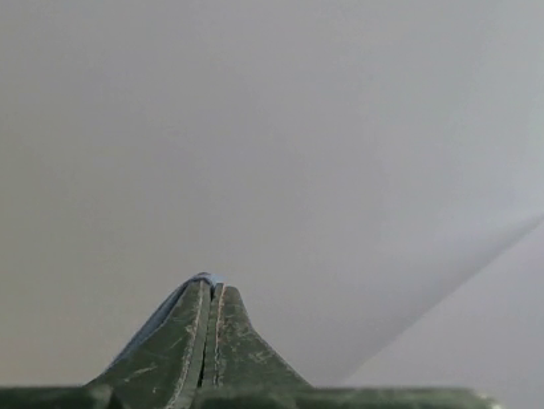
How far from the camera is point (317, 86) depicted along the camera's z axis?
2.009 ft

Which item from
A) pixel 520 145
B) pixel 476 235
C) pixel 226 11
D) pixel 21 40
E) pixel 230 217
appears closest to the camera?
pixel 21 40

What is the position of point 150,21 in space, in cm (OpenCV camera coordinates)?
(-11.7, -17.5, 50.1)

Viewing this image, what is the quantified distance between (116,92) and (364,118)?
12.01 inches

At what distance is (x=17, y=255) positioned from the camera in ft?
1.947

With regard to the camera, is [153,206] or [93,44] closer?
[93,44]

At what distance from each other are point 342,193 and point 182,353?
0.647m

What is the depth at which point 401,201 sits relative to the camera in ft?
2.541

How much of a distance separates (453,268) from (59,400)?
954mm

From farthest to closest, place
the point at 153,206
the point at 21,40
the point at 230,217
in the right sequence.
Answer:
the point at 230,217
the point at 153,206
the point at 21,40

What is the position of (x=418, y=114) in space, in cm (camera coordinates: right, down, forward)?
(18.7, -11.4, 69.0)

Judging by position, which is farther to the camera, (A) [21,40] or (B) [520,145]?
(B) [520,145]

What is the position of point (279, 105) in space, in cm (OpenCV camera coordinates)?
(0.8, -11.3, 61.0)

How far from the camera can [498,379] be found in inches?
32.69

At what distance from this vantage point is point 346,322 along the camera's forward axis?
906mm

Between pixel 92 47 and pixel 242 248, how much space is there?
0.335 m

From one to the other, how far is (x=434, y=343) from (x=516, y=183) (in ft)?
1.007

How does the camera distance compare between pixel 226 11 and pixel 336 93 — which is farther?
pixel 336 93

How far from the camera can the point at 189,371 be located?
0.270 ft

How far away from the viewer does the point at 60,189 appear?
567 millimetres

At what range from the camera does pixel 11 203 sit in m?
0.554

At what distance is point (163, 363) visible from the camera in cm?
8.5

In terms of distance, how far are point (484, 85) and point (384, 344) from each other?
1.670 ft
